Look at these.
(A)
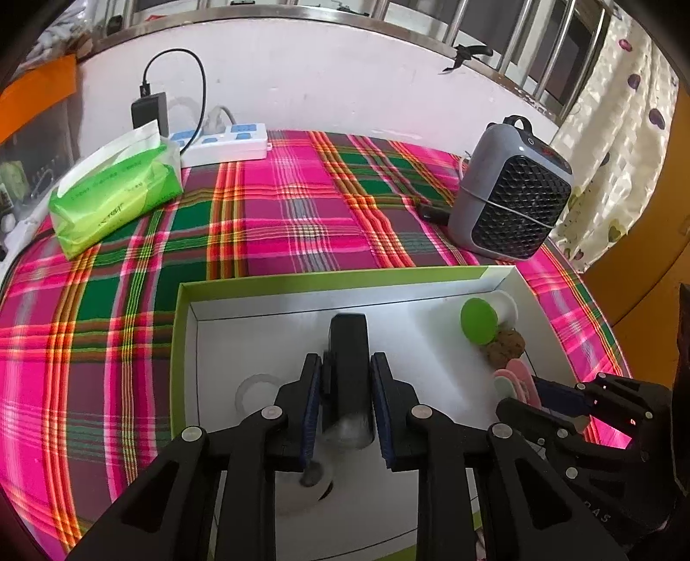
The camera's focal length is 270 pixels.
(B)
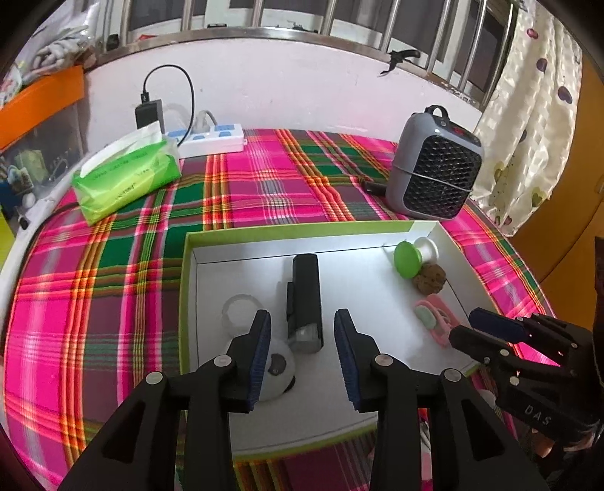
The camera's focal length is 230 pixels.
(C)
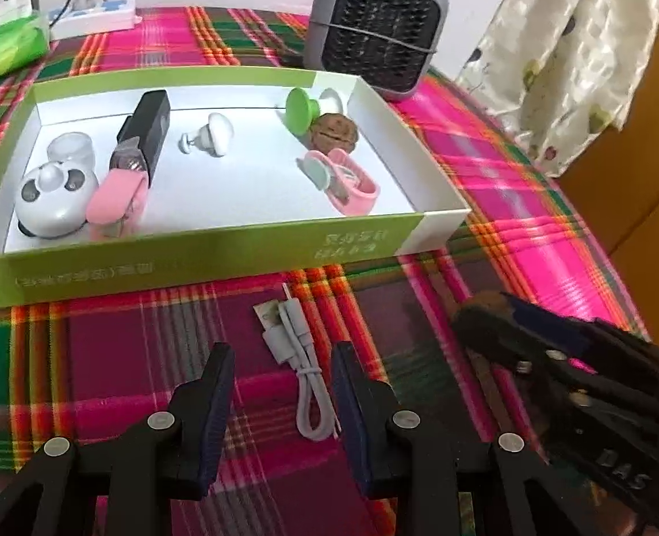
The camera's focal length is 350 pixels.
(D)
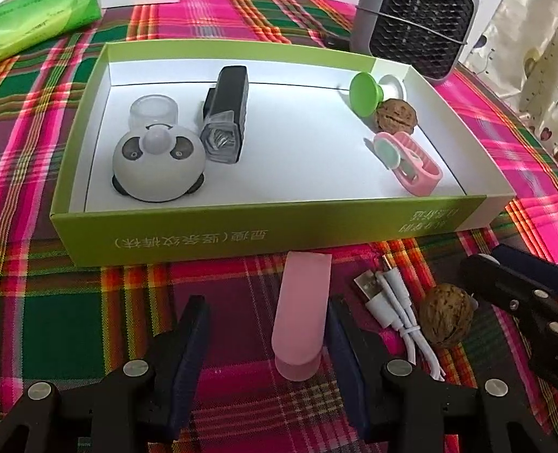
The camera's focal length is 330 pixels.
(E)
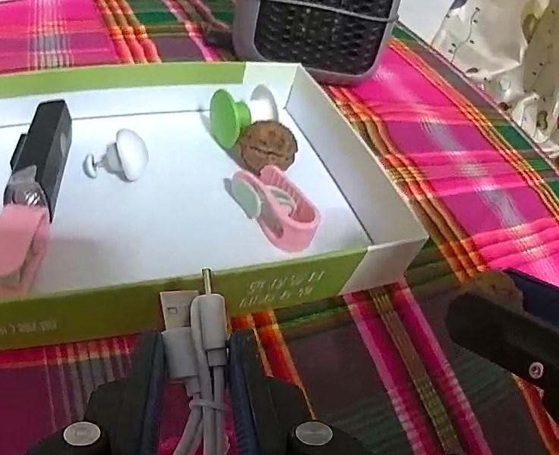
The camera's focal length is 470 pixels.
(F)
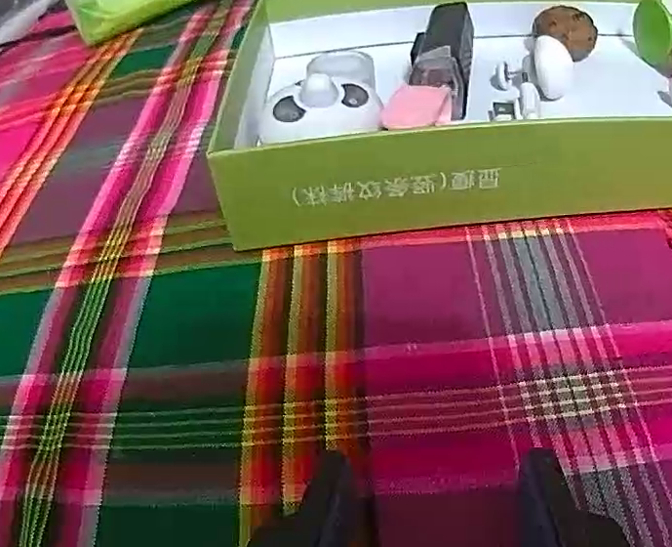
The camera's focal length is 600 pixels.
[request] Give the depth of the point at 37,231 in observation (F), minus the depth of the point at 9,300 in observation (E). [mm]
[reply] 89 mm.
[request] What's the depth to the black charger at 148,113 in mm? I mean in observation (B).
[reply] 238 mm.
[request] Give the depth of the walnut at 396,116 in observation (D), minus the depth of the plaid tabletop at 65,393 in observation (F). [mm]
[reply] 49 mm.
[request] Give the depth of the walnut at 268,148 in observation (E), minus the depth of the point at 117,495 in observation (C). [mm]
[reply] 191 mm.
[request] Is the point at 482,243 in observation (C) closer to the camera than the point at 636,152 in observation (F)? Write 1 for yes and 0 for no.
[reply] 0
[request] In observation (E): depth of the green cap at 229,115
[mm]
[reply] 245 mm.
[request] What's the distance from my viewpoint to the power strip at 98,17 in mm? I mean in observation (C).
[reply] 263 mm.
